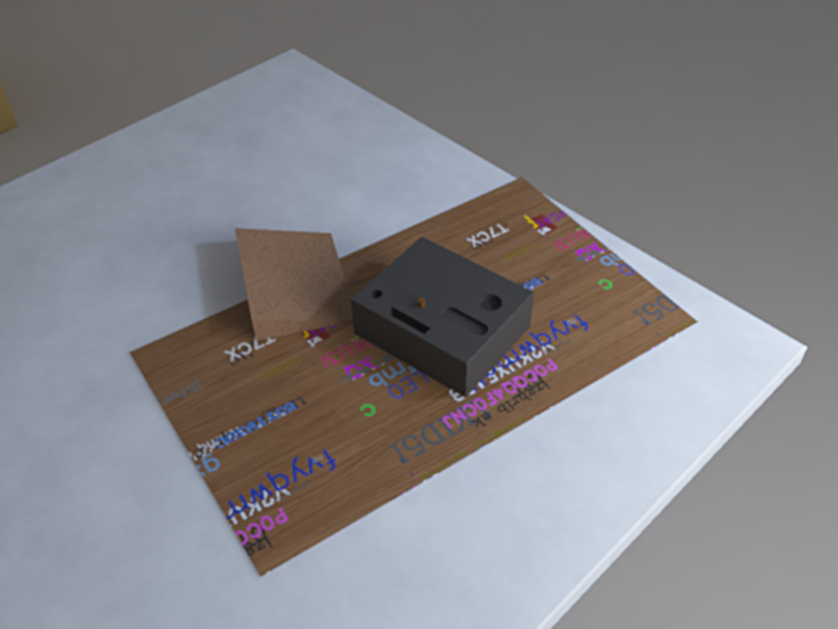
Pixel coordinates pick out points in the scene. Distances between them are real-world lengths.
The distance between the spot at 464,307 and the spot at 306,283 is 18.1 cm.
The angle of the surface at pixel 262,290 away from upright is 73 degrees.
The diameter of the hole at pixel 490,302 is 2.3 cm.
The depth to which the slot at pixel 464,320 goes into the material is 0.6 cm.
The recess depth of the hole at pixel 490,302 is 0.9 cm.
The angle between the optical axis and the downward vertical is 43 degrees.
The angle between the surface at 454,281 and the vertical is 90 degrees.
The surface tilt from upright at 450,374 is 0 degrees.
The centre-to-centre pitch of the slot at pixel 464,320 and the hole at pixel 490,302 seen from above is 3.5 cm.
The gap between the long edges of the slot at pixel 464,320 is 1.7 cm.
